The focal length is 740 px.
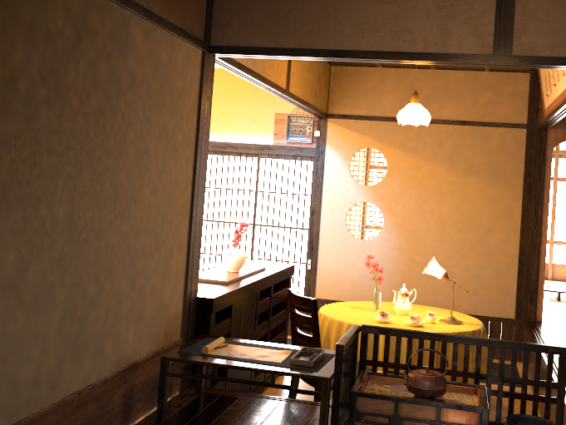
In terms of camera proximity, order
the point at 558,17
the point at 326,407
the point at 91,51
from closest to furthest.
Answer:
the point at 91,51 < the point at 326,407 < the point at 558,17

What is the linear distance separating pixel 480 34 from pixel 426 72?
12.9 feet

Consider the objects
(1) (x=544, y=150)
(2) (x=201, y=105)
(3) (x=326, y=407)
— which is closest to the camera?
(3) (x=326, y=407)

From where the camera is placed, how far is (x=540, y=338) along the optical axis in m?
6.86

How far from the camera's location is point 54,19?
2782 mm

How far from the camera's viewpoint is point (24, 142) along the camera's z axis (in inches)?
105

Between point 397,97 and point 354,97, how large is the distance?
478mm

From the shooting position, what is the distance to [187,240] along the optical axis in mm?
4345

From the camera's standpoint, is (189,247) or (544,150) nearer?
(189,247)

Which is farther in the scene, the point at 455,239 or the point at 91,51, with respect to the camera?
the point at 455,239

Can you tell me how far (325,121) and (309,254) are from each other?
1482mm

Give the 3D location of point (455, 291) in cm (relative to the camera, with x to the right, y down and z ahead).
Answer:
(185, 84, 788)

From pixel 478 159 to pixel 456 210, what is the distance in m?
0.60

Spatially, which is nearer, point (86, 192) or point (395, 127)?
point (86, 192)

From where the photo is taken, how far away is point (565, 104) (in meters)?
5.46

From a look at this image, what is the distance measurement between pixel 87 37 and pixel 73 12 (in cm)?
14

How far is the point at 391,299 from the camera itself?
804 centimetres

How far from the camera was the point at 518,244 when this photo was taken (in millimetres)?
7708

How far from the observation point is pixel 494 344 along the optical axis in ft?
13.1

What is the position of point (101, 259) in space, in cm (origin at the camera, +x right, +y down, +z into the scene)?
(-81, 21, 334)

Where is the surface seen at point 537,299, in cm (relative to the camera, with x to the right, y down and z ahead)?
(265, 91, 768)

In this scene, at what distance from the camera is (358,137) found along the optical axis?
808 centimetres

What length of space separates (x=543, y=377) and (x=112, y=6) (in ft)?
14.5
